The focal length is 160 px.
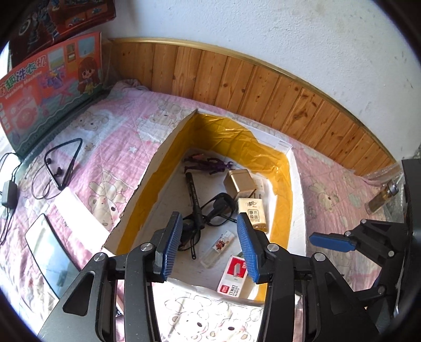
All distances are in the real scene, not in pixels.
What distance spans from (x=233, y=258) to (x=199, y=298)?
8.7cm

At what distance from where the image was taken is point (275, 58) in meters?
0.396

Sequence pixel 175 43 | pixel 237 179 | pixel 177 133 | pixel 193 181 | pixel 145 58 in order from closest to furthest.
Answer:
pixel 177 133, pixel 237 179, pixel 193 181, pixel 175 43, pixel 145 58

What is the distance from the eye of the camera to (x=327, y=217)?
362 millimetres

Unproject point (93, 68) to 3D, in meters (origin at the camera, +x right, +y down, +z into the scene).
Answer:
(-0.462, -0.427, 0.419)

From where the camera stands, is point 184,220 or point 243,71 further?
point 243,71

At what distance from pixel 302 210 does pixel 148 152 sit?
0.346 metres

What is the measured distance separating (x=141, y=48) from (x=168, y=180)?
21.33 inches

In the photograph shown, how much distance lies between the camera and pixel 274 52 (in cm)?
38.0

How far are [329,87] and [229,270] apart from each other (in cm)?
63.0

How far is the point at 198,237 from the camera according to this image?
0.270m

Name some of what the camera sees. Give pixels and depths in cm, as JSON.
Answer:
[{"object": "yellow-lined box", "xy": [283, 168], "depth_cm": 32.7}]

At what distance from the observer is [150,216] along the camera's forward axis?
263 millimetres

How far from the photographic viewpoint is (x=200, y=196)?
0.326 m

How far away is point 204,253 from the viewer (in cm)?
25.5

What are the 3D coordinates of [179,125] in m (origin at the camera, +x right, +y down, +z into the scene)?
(-0.050, -0.084, 0.273)

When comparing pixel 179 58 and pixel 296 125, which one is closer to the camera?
pixel 179 58

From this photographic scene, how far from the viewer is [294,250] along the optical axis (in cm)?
18.5
